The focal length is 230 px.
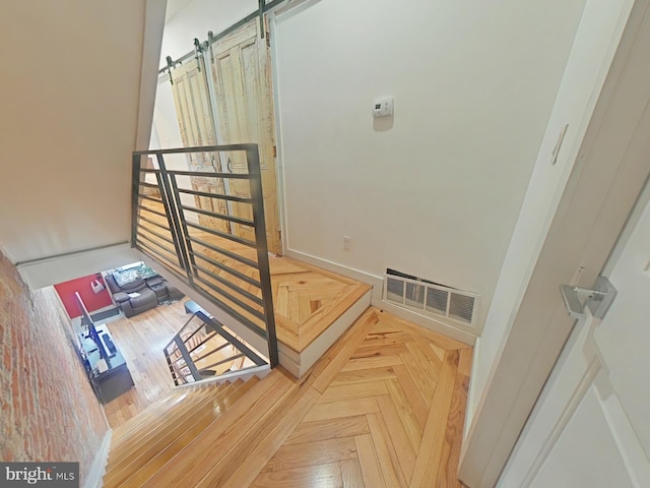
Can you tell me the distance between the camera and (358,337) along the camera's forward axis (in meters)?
1.63

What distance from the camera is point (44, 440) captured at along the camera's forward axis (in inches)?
42.6

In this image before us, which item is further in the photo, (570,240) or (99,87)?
(99,87)

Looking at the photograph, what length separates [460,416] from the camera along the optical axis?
3.71ft

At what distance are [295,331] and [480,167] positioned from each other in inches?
57.0

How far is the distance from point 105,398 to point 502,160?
19.2ft

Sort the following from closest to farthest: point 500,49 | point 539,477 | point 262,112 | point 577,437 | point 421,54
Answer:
1. point 577,437
2. point 539,477
3. point 500,49
4. point 421,54
5. point 262,112

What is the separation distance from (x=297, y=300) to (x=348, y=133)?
4.31 ft

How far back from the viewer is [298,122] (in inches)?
79.5

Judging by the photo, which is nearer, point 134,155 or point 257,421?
point 257,421

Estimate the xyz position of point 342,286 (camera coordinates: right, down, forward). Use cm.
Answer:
(15, 35, 195)

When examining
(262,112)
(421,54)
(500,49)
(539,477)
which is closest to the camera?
(539,477)

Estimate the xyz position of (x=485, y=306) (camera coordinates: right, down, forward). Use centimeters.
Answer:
(101, 39, 146)

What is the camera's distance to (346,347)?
1.55m

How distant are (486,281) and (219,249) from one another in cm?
168

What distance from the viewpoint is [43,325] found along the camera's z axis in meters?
1.95

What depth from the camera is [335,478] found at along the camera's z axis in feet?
3.04

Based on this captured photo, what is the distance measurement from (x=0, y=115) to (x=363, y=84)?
2.02 meters

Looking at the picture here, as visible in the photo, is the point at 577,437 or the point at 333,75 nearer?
the point at 577,437

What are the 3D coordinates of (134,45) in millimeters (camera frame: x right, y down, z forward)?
(-1063, -1108, 1304)

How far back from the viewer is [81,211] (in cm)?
205

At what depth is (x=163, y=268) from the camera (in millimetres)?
2467

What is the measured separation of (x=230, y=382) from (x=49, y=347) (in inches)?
55.5
